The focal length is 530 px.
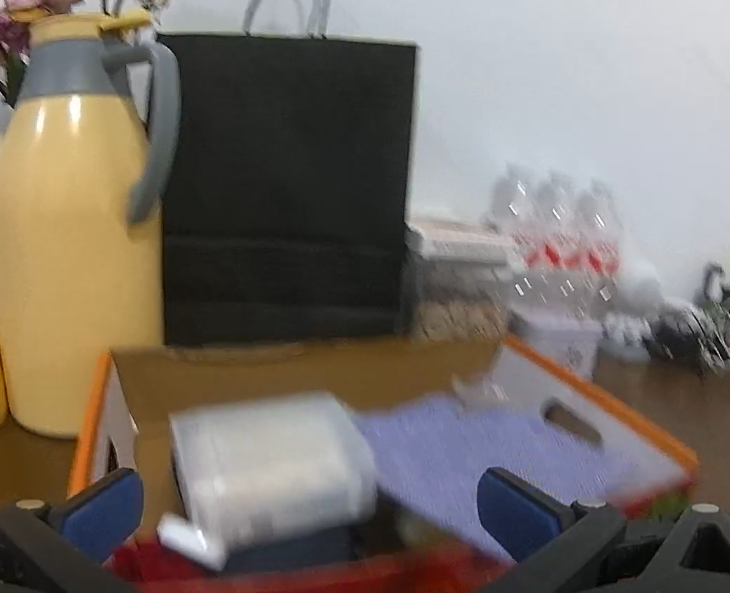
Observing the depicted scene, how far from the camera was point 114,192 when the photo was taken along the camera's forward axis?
32.1 cm

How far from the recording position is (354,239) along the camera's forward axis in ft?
1.64

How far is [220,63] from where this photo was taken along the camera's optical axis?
0.45 m

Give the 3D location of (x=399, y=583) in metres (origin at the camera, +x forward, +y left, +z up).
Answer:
(0.174, -0.015, -0.105)

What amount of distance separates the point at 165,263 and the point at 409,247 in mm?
230

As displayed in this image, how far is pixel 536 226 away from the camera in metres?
0.62

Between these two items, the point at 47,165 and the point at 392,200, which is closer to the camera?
the point at 47,165

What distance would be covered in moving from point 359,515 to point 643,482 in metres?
0.19

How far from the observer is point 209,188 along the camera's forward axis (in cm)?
47.0

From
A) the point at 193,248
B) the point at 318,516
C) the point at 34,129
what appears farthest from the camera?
the point at 193,248

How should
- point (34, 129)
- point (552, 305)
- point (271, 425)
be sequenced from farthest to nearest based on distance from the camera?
point (552, 305) → point (34, 129) → point (271, 425)

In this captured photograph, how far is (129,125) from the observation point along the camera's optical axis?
1.099 ft

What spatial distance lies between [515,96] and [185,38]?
39.5cm

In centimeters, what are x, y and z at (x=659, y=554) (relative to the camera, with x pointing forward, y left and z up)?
(6.9, -5.0, -4.1)

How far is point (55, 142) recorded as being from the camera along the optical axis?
29.9 cm

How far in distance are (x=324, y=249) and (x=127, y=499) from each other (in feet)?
1.29

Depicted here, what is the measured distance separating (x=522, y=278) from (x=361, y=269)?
22.0 cm

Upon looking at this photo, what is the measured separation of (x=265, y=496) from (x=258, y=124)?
1.189 ft

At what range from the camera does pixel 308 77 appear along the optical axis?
460 millimetres

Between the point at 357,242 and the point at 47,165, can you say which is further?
the point at 357,242

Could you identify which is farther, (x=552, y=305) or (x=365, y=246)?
(x=552, y=305)

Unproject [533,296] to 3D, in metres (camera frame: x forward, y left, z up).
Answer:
(0.622, -0.206, 0.003)

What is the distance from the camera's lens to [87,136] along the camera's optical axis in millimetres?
308
